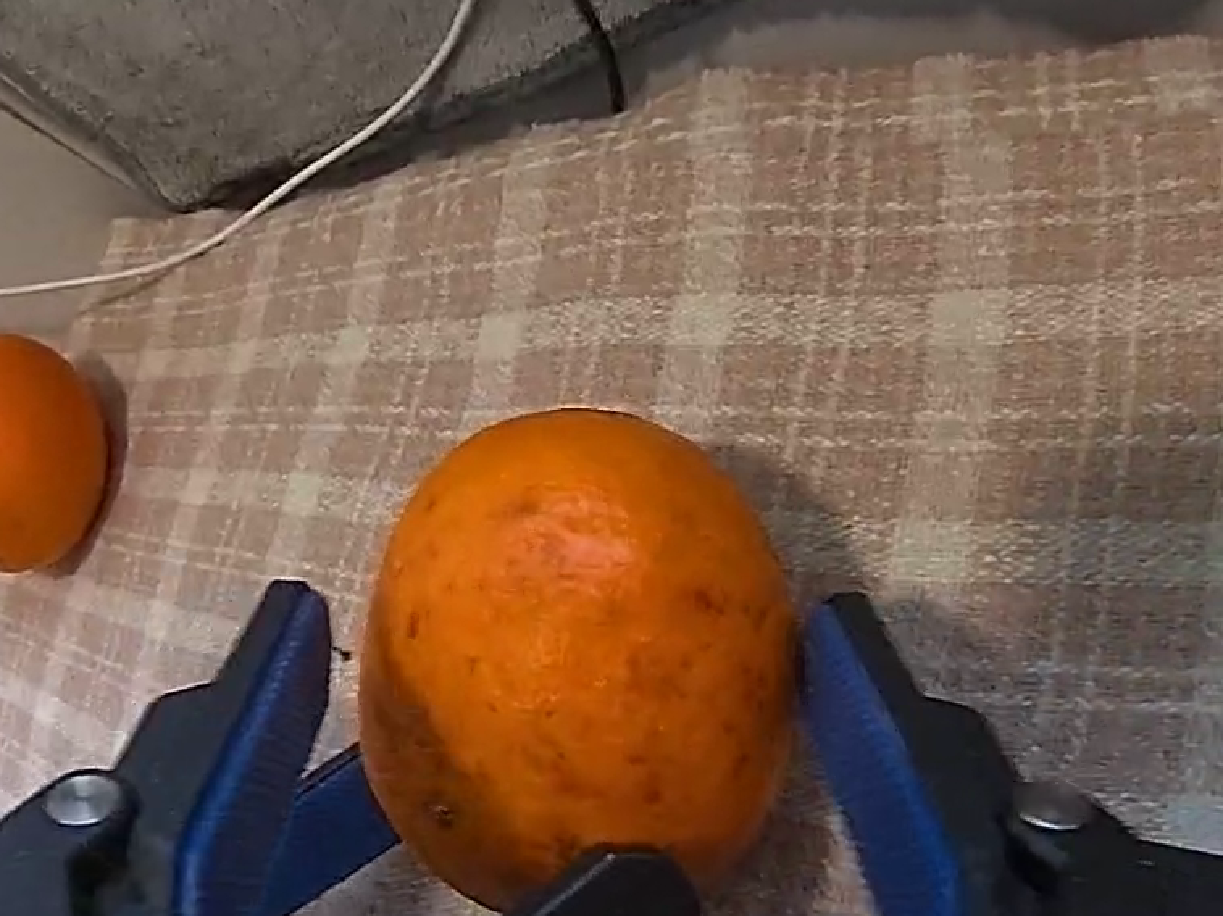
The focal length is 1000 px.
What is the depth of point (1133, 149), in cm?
14.2
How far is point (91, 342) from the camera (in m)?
0.324
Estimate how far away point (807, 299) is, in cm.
16.8
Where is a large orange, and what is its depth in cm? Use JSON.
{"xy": [580, 658], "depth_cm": 10.3}
